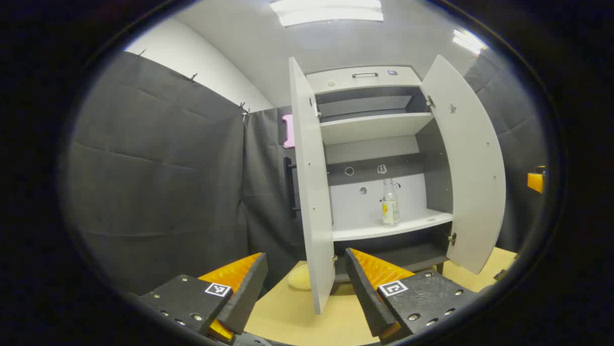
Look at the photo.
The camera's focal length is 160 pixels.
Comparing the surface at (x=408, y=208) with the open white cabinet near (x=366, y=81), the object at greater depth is the surface at (x=408, y=208).
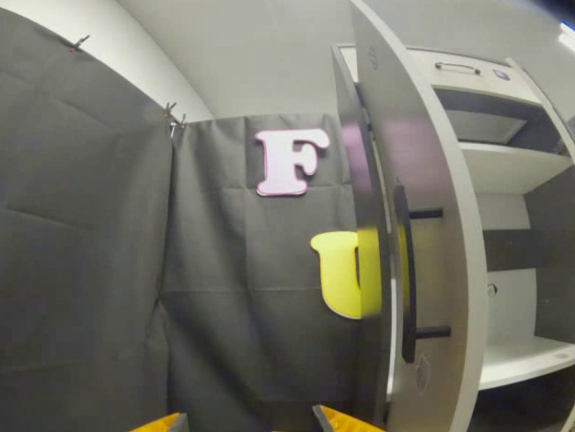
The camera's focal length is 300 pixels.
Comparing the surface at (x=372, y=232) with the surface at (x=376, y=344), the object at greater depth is the surface at (x=372, y=232).
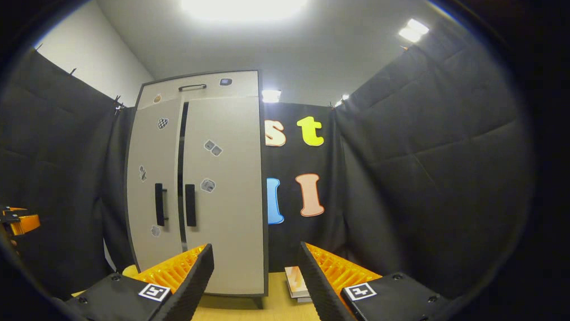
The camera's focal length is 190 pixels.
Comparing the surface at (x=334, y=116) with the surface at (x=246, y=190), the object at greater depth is the surface at (x=334, y=116).
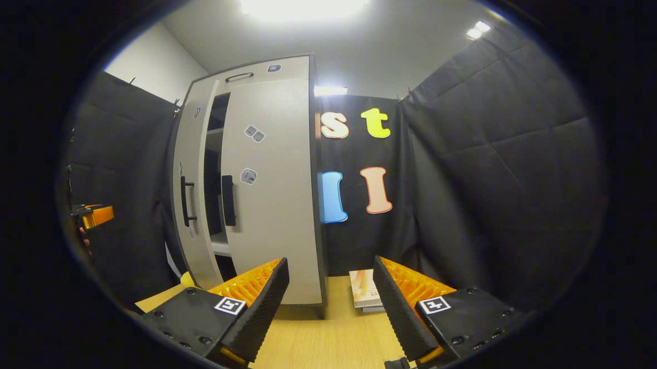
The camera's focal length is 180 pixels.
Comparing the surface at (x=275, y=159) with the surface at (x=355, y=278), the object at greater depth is the surface at (x=355, y=278).
